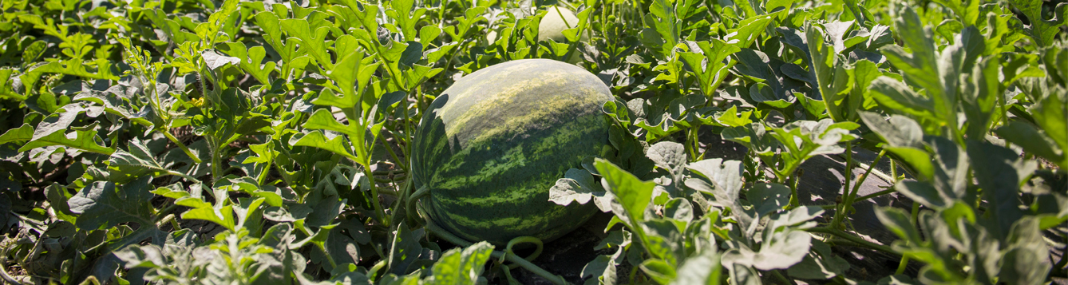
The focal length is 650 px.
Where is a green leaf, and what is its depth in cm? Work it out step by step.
Pixel: (828, 67)
Endpoints: (818, 25), (838, 120)
Size in the image = √((838 - 818)² + (120 - 25)²) = 97 px
Real size ≈ 11.2 cm
Depth = focal length × real size / size in the image = 650 × 11.2 / 97 = 75.1 cm
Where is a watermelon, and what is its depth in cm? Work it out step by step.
Pixel: (509, 148)
Endpoints: (429, 217), (595, 76)
Size in the image = √((595 - 429)² + (217 - 76)²) = 218 px
Real size ≈ 31.0 cm
Depth = focal length × real size / size in the image = 650 × 31.0 / 218 = 92.4 cm
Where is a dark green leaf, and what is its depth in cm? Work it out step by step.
Pixel: (112, 204)
Endpoints: (70, 209), (151, 199)
Size in the image = √((151 - 70)² + (209 - 199)²) = 82 px
Real size ≈ 12.0 cm
Depth = focal length × real size / size in the image = 650 × 12.0 / 82 = 95.1 cm
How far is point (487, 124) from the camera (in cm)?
90.7
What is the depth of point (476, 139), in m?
0.903
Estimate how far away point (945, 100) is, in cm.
61.0
